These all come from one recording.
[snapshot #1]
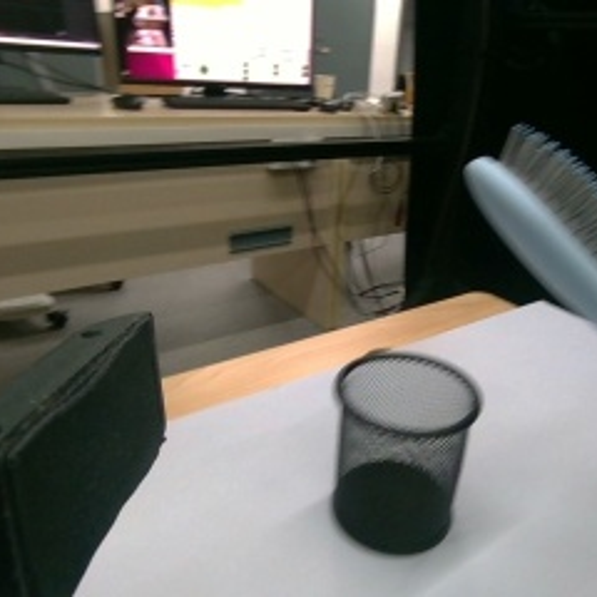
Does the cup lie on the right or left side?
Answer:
right
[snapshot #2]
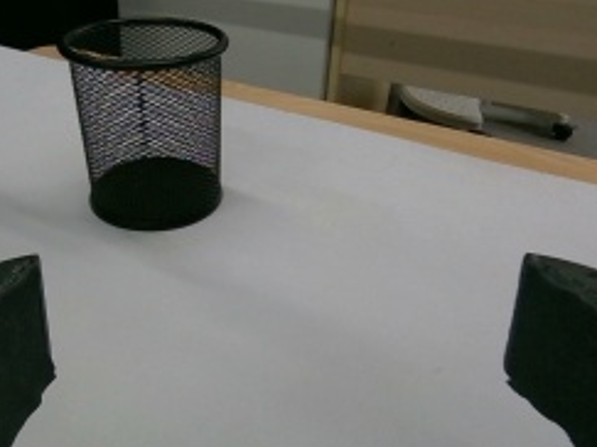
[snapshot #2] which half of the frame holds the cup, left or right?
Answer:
left
